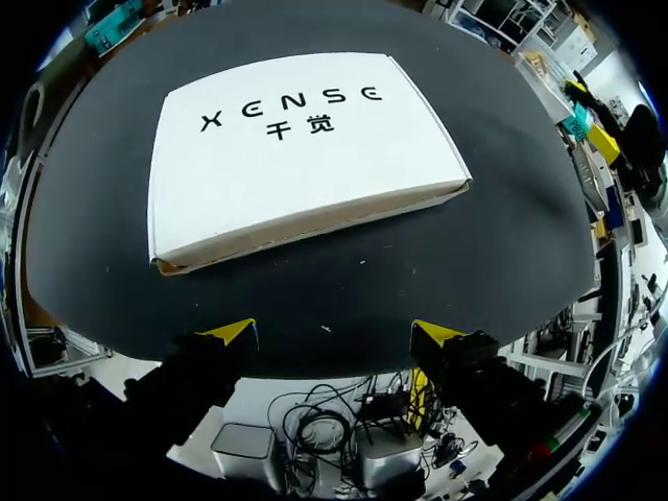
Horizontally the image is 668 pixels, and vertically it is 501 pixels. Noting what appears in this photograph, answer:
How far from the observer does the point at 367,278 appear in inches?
5.51

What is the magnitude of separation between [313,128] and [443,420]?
1.32m

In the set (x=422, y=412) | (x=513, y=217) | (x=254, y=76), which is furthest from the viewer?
(x=422, y=412)

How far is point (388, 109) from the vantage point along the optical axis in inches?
4.74

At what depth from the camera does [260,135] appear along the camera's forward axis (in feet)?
0.35

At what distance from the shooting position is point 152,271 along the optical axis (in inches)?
4.75

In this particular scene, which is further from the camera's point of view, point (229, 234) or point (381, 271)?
point (381, 271)

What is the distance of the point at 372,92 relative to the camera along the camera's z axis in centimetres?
12.2

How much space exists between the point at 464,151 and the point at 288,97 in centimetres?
16.5

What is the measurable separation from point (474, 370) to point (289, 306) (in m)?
0.11

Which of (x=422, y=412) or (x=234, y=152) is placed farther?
(x=422, y=412)

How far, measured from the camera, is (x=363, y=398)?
717mm

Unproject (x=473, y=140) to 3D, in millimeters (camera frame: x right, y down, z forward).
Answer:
(144, -110, 179)

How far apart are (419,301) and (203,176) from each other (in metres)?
0.15

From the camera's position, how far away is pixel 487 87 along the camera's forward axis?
0.22 meters

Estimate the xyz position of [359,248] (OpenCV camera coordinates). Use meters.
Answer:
(0.015, 0.002, 0.142)

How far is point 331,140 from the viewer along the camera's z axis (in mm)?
110

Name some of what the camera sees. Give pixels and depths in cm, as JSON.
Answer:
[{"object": "white box", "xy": [302, 146], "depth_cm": 10.7}, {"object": "black table", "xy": [500, 240], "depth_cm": 16.0}]
